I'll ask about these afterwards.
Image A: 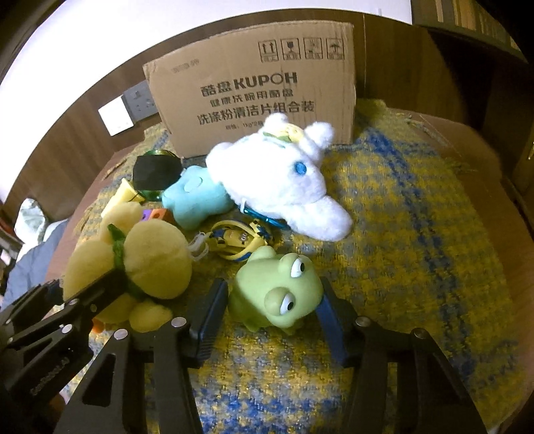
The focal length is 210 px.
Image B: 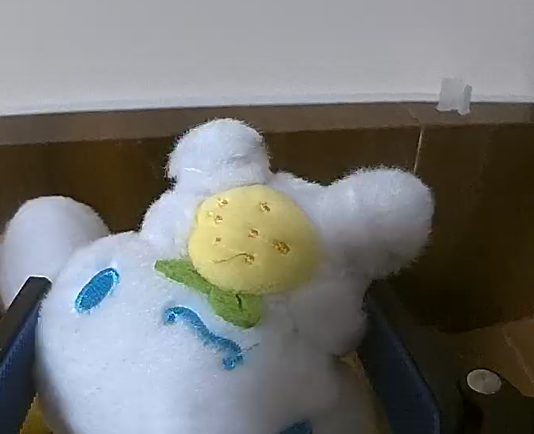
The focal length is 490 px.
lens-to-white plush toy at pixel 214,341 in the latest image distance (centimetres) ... 9
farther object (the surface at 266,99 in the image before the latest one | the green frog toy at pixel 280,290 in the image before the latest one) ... surface at 266,99 in the image before the latest one
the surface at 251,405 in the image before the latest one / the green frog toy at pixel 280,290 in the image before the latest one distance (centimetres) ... 8
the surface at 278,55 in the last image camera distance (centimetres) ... 31
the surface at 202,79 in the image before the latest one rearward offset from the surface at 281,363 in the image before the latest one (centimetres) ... 6
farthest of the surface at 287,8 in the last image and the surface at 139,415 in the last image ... surface at 287,8 in the last image
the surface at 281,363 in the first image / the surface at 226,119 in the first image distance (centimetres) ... 24
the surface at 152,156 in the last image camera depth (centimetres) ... 28
